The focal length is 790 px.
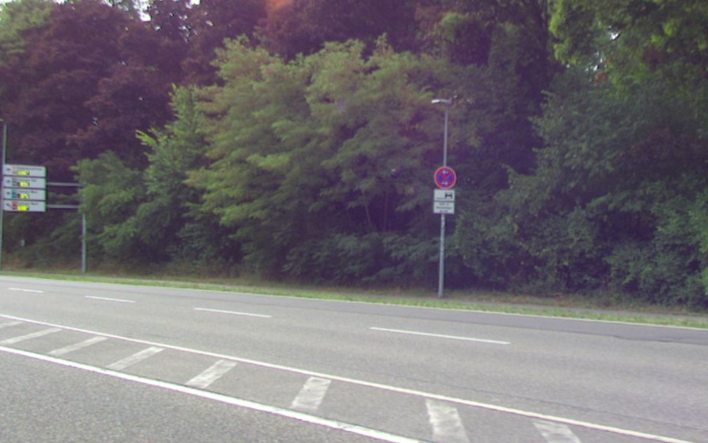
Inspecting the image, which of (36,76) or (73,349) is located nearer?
(73,349)

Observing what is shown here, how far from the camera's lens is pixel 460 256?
21820 millimetres

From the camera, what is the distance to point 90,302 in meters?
21.1

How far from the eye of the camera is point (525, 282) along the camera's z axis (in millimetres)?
21397

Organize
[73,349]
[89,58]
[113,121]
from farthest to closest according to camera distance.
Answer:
[89,58], [113,121], [73,349]

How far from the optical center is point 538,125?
69.8 ft

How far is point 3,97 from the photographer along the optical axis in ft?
162

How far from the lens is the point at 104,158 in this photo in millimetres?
40041

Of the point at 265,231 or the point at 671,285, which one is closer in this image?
the point at 671,285

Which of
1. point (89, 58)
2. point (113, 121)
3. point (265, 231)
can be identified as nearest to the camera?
point (265, 231)

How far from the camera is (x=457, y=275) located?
73.2ft

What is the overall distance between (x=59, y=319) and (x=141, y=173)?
2507cm

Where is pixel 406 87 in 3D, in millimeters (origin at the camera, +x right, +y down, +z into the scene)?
(1547, -3726, 22719)

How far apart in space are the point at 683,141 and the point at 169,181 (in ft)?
72.5

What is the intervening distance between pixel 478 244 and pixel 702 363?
12762 millimetres

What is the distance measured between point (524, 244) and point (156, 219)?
2111 centimetres

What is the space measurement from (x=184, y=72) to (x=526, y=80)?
74.2ft

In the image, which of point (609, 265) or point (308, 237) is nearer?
point (609, 265)

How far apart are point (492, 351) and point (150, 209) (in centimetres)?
2848

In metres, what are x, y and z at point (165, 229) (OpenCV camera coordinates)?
(-8.12, 0.35, 36.04)

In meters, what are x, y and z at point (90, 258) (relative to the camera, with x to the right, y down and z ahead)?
(-14.05, 1.97, 45.00)

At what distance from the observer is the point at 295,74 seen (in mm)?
26053

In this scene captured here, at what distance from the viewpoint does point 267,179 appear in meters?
28.6
